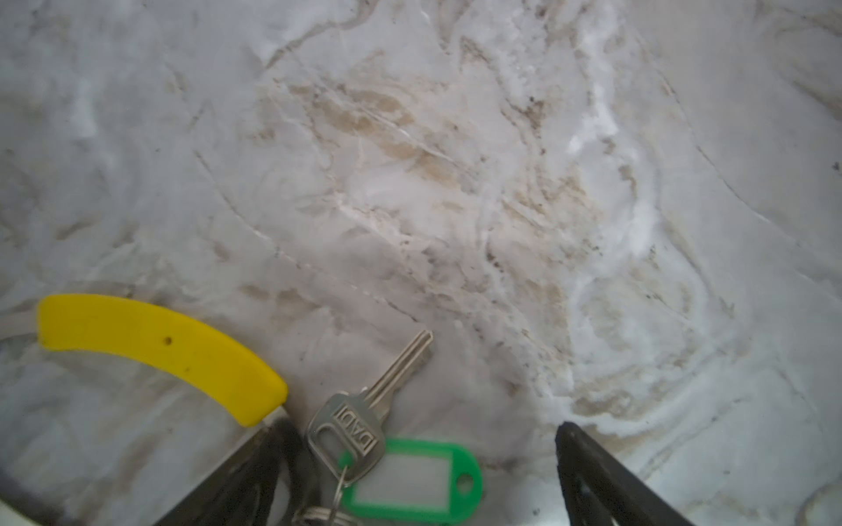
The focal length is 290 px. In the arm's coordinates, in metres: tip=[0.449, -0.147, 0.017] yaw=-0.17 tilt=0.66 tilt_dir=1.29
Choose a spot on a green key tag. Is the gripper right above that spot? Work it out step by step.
Green key tag: at (422, 485)
Going straight down, the gripper lands at: (410, 439)
Gap right in the image ≈ 0.004 m
Gap up in the image ≈ -0.013 m
Image right, in the arm's axes = (cos(yaw), sin(yaw)) = (cos(-0.17), sin(-0.17)) = (0.986, -0.169)
Image up, in the arm's axes = (-sin(yaw), cos(yaw)) = (0.169, 0.986)
Move = gap right · image right + gap up · image up = 0.004 · (0.986, -0.169) + (-0.013) · (0.169, 0.986) = (0.002, -0.013) m
New position = tip + move = (0.449, -0.147) + (0.002, -0.013) = (0.451, -0.160) m
Length of the move = √(0.002² + (-0.013)²) = 0.013 m
Lined up (within 0.02 m)? 0.013 < 0.02, so yes
